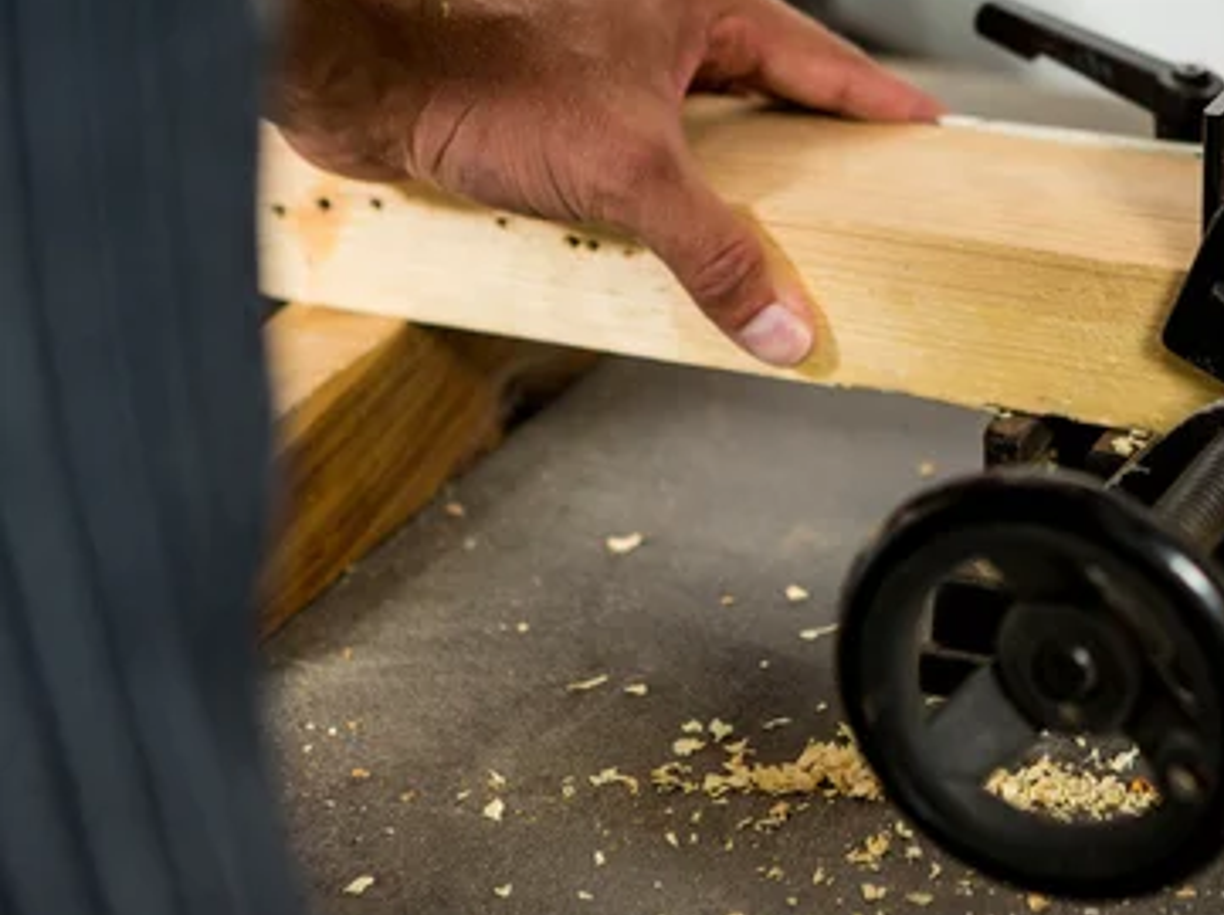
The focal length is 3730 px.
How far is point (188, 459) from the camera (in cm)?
88.1
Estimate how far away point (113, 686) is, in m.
0.88
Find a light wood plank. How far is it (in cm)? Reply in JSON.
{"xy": [852, 232], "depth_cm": 120.7}
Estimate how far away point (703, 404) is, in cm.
141.0
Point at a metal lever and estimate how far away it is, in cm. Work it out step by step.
Pixel: (1107, 66)
Endpoints: (978, 11), (1205, 110)
Size in pixels = √((1205 − 978)² + (110 − 11)²) = 248 px
Real size ≈ 8.6 cm
Depth = focal length × real size / size in pixels = 3730 × 8.6 / 248 = 129.3 cm
